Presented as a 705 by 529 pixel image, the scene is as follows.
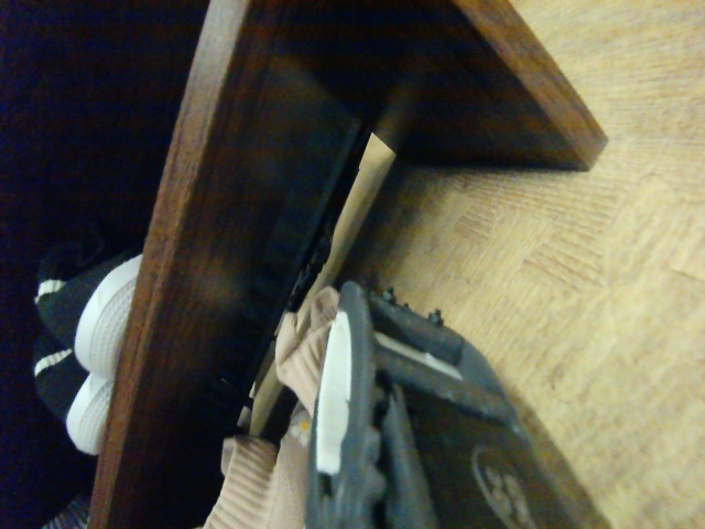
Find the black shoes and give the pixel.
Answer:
(82, 332)

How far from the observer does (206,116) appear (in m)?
0.10

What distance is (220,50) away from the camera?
9.1 cm

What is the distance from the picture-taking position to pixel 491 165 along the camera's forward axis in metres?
0.16

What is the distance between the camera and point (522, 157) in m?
0.13

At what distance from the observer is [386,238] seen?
26.2 cm

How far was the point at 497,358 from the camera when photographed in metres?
0.11

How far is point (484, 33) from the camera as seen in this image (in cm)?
8.3
